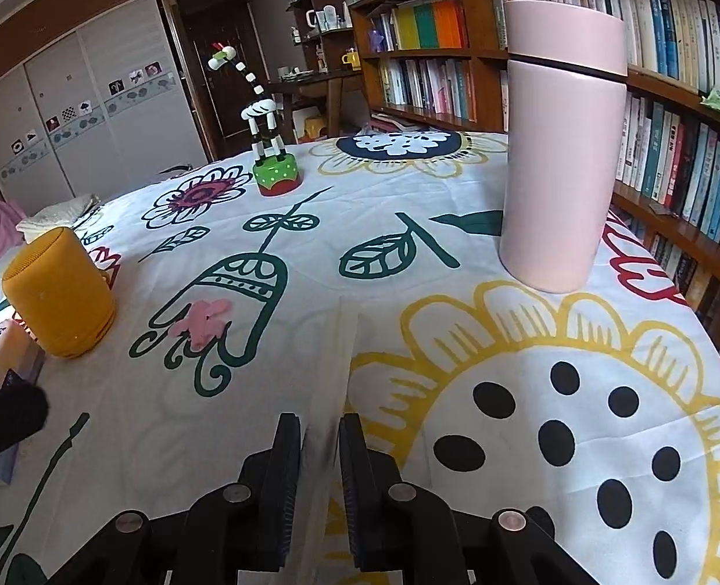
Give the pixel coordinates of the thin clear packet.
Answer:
[335, 381]

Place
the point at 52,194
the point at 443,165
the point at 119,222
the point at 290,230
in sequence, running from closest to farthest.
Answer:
the point at 290,230 → the point at 443,165 → the point at 119,222 → the point at 52,194

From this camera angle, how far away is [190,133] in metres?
2.901

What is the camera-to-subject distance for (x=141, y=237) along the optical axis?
1.086 ft

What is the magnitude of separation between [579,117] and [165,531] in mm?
208

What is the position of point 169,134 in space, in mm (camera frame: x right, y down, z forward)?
(-1738, -1559, 2819)

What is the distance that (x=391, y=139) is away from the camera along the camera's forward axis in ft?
1.405

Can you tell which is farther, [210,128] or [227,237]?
[210,128]

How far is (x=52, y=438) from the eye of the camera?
0.145m

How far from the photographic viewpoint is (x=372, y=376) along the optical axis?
0.161 m

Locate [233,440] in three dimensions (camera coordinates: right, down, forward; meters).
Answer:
(-0.056, 0.065, 0.142)

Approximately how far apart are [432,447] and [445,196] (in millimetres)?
219

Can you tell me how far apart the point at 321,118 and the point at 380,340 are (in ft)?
8.592

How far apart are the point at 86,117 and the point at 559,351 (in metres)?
3.840

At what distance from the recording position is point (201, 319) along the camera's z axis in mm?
208

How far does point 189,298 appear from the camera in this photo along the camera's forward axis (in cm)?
22.8

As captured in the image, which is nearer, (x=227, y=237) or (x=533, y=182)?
(x=533, y=182)

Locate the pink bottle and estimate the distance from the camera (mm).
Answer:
[562,166], 147 mm

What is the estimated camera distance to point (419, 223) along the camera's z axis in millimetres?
260
